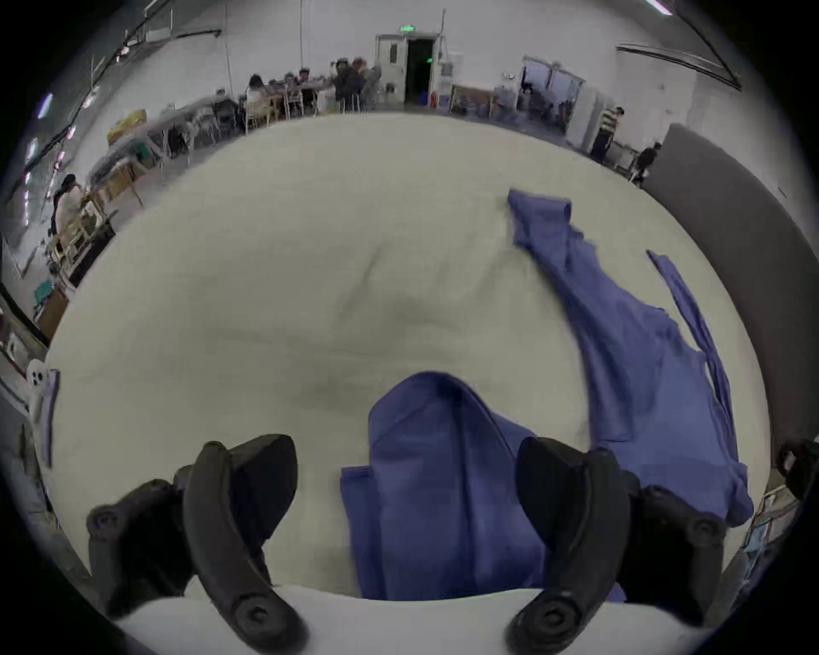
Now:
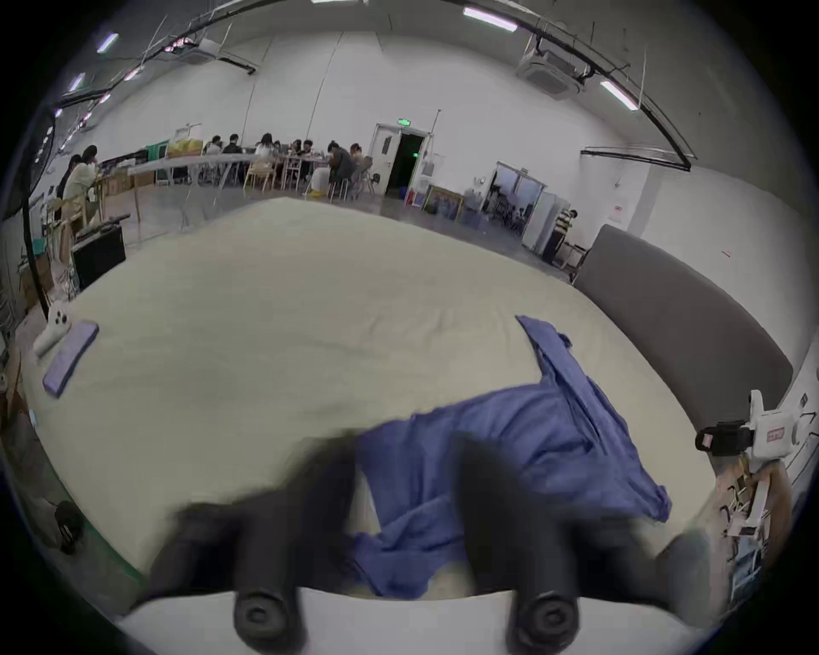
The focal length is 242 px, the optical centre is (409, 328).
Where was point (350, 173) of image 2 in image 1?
[359, 88]
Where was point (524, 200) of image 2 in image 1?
[562, 96]
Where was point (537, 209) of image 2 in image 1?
[578, 105]
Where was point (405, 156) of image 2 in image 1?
[417, 62]
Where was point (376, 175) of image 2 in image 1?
[390, 85]
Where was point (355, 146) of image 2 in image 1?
[358, 61]
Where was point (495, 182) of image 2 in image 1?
[526, 79]
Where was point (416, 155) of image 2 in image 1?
[430, 60]
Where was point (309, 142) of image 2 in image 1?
[305, 71]
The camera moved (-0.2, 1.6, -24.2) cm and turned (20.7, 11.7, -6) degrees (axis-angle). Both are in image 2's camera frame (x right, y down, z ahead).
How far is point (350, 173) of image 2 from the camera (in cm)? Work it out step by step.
Same point in image 1: (359, 88)
Lens distortion: too large to triangulate
Estimated depth: about 416.0 cm
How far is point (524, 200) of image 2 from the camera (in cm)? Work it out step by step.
Same point in image 1: (562, 96)
Lens distortion: too large to triangulate
Estimated depth: about 655.0 cm
